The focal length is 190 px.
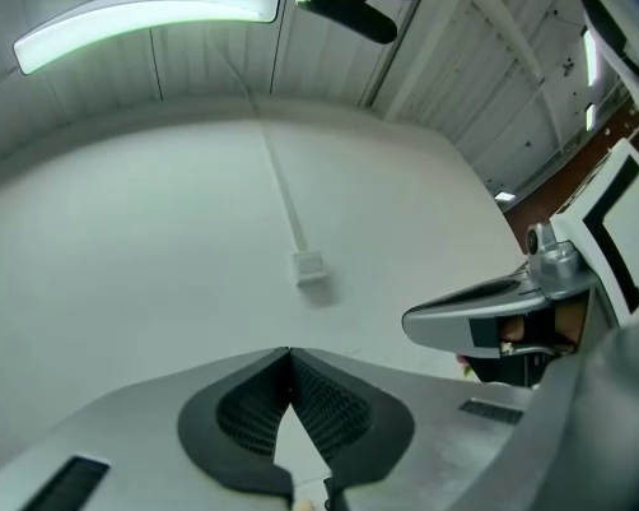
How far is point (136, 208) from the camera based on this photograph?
471 mm

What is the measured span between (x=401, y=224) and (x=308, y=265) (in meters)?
0.508

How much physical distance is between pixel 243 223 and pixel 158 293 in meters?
0.332

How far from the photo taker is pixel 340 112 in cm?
115.5

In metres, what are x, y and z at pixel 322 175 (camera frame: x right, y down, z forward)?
(0.019, -0.345, 0.794)

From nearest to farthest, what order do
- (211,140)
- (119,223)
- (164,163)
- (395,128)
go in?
(119,223) → (164,163) → (211,140) → (395,128)

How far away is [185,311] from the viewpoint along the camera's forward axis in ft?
1.378

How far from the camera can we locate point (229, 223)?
564mm

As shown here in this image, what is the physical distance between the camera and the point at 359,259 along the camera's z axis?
0.667 m

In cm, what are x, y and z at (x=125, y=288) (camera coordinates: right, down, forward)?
(-53.9, 9.6, 37.6)

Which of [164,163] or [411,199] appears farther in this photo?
[411,199]

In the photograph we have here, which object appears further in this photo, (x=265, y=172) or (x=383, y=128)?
(x=383, y=128)

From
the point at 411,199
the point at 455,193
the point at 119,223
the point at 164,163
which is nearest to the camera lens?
the point at 119,223

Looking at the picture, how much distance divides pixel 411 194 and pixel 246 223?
841mm

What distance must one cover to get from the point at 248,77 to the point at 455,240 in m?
1.540

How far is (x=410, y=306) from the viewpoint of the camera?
65.7cm

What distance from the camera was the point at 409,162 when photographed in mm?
1120

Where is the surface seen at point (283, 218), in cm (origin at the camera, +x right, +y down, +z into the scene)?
(-12.1, -12.6, 63.5)

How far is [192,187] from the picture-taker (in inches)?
22.51

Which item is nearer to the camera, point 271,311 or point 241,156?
point 271,311

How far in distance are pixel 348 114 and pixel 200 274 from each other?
1379 mm

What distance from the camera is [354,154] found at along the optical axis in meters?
0.946

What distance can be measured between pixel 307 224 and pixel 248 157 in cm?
39.7
